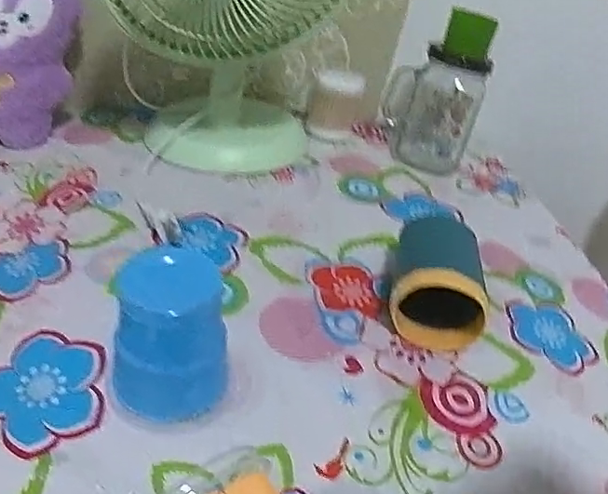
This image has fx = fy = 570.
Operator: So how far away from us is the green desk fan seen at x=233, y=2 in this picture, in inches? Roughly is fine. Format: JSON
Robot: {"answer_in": 17}
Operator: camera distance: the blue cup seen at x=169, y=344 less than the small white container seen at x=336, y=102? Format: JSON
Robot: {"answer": true}
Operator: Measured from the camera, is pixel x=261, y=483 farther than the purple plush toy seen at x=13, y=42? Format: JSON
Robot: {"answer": false}
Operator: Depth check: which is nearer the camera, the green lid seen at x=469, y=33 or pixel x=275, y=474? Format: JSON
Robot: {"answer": "pixel x=275, y=474"}
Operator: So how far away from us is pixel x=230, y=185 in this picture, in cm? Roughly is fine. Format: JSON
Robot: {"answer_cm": 53}
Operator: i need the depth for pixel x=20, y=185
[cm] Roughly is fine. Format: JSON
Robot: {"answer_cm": 49}
